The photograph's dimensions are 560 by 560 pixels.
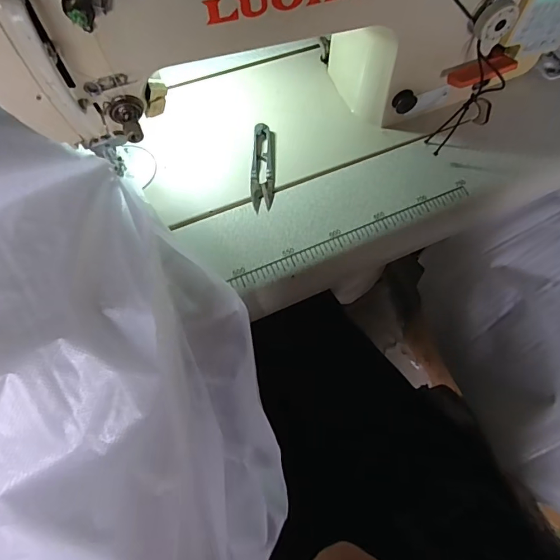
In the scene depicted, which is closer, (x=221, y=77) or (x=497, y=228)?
(x=221, y=77)

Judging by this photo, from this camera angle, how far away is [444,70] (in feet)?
1.375

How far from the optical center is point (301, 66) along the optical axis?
517mm

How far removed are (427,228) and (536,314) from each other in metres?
0.264

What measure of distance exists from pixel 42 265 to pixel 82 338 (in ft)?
0.248

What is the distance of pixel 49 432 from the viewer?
38.7 cm

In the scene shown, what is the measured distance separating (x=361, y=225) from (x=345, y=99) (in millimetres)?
173

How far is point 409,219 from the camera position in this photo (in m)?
0.433

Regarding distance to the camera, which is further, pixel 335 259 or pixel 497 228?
pixel 497 228

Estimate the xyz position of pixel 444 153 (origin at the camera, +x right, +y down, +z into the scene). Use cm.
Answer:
(18.6, -14.4, 46.2)

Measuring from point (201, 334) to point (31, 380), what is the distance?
0.131 metres

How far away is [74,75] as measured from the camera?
0.968ft

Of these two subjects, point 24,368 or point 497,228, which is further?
point 497,228

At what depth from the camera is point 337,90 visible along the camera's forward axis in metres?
0.498

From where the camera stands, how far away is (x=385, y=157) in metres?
0.460

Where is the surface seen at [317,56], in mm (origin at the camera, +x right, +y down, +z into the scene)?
(48, -287, 521)

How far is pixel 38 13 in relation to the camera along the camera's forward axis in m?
0.257

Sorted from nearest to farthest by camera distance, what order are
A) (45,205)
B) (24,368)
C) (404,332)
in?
(24,368) < (45,205) < (404,332)

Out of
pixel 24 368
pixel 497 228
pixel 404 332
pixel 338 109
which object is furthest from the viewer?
pixel 404 332

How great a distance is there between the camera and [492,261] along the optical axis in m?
0.621

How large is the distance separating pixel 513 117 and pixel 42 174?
1.691 feet

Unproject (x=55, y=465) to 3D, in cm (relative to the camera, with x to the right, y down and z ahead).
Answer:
(-18.1, 14.8, 39.6)

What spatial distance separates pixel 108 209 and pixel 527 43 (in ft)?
1.527
